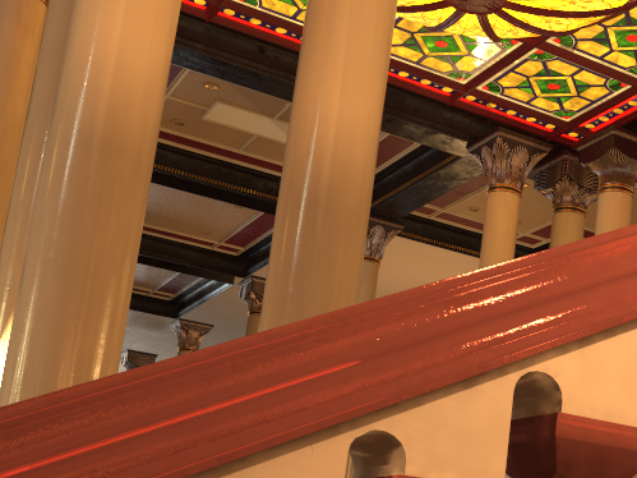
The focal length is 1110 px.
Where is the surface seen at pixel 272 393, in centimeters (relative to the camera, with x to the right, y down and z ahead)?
(-3, 11, 78)

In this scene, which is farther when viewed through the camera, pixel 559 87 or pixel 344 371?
pixel 559 87

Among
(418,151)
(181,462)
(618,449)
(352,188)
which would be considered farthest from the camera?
(418,151)

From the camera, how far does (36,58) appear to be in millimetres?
9092

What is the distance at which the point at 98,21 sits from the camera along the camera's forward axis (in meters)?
4.10

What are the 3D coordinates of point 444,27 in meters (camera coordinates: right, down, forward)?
(1.00, -1.67, 9.14)

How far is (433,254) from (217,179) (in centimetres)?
419

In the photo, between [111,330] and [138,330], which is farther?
[138,330]

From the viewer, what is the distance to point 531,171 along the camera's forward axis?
483 inches

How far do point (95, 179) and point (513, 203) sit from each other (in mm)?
7902

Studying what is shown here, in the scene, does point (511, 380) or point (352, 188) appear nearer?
point (511, 380)

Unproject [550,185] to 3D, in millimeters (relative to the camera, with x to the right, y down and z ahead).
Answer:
(2442, -578, 11743)

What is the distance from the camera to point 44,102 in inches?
191

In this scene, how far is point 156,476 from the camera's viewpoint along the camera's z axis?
2.34ft

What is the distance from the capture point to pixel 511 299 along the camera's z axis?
2.93ft

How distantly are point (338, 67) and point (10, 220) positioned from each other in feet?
4.75

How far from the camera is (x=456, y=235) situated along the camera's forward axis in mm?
15400

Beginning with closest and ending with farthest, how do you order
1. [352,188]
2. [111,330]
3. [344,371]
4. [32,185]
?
[344,371]
[111,330]
[352,188]
[32,185]

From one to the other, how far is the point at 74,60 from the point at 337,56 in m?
0.94

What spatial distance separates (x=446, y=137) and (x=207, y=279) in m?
8.76

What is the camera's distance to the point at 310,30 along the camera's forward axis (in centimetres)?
452

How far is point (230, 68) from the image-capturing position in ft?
36.3

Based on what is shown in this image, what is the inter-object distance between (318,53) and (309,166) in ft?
1.52
